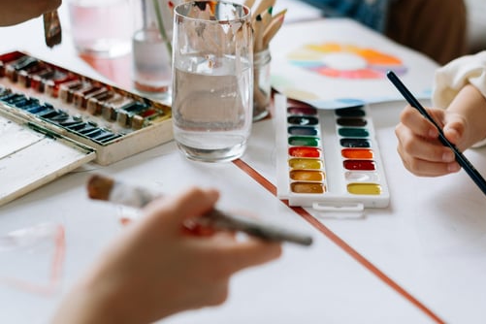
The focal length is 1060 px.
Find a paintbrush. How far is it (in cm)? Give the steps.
Pixel: (207, 219)
Edge pixels: (86, 184), (311, 243)
Span in the image = sqrt((311 - 86)^2 + (243 - 184)^2) = 233 px
Real span: about 16.7 cm
Depth = focal length * real span / span in the image = 1060 * 16.7 / 233 = 76.0 cm
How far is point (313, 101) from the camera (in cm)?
105.1
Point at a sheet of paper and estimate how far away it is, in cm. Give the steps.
Pixel: (343, 65)
Edge pixels: (272, 57), (433, 73)
Span in the image = sqrt((433 - 272)^2 + (73 - 57)^2) = 162 px
Real span: about 17.9 cm
Depth = focal length * real span / span in the image = 1060 * 17.9 / 162 = 117.1 cm
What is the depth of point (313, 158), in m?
0.955
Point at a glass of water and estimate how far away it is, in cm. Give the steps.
Pixel: (212, 80)
Edge pixels: (210, 0), (212, 161)
Span in the image = sqrt((212 - 210)^2 + (161 - 0)^2) = 161 px
Real span: about 14.3 cm
Depth = focal length * real span / span in the image = 1060 * 14.3 / 161 = 94.1 cm
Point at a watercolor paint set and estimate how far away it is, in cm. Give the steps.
Pixel: (328, 157)
Edge pixels: (275, 108), (384, 207)
Span in the image = sqrt((384 - 275)^2 + (207 - 108)^2) = 147 px
Real span: about 13.4 cm
Depth = focal length * real span / span in the image = 1060 * 13.4 / 147 = 96.6 cm
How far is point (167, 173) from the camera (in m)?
0.934
